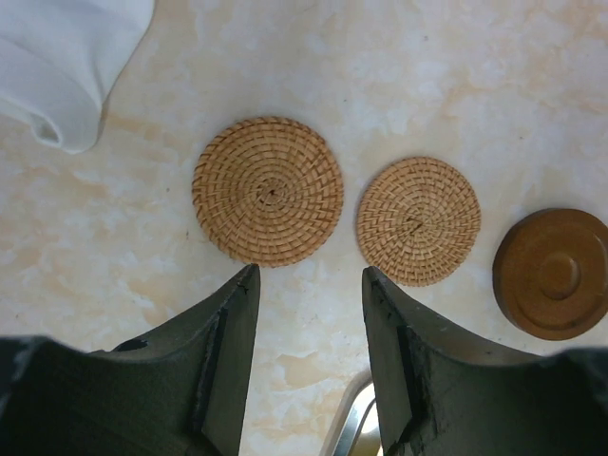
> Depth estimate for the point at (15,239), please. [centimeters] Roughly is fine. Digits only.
25
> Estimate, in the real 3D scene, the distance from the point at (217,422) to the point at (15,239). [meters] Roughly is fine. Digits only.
0.25
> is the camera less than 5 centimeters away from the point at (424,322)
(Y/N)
N
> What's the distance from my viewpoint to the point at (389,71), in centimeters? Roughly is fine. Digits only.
28
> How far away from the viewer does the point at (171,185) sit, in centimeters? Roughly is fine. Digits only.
26
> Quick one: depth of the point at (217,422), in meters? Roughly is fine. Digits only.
0.09
